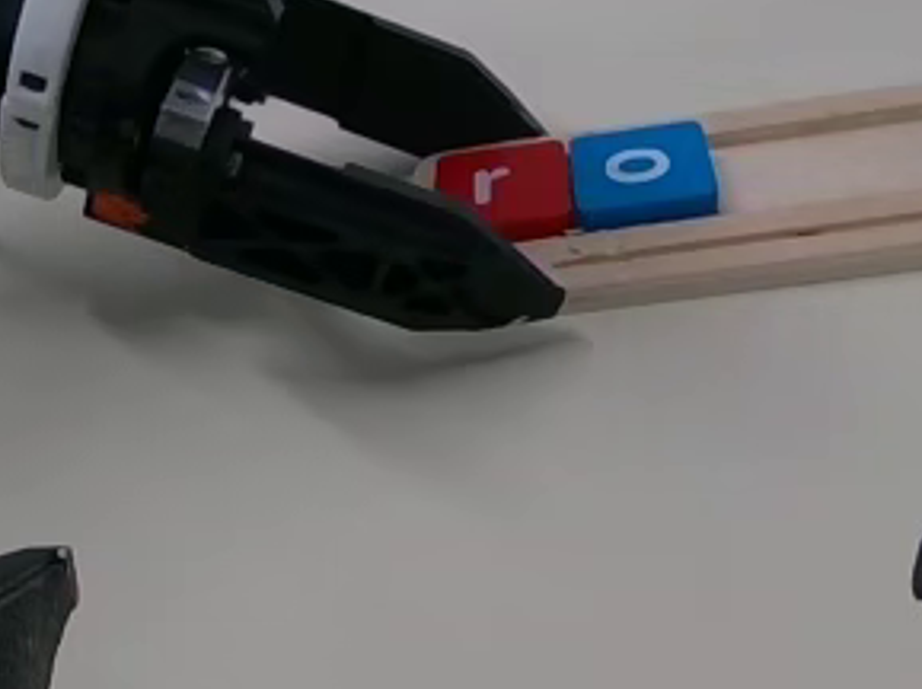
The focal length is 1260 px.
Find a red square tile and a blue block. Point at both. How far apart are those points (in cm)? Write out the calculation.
Red square tile: pixel (521, 183), depth: about 30.3 cm
Blue block: pixel (633, 173), depth: about 29.6 cm
Difference across the image: about 2.6 cm
Depth difference = 30.3 - 29.6 = 0.7 cm
Total distance = sqrt(difference across the image^2 + depth difference^2) = sqrt(2.6^2 + 0.7^2) = 2.7 cm
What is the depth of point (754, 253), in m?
0.275
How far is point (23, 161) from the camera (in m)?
0.260
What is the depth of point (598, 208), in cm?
29.1
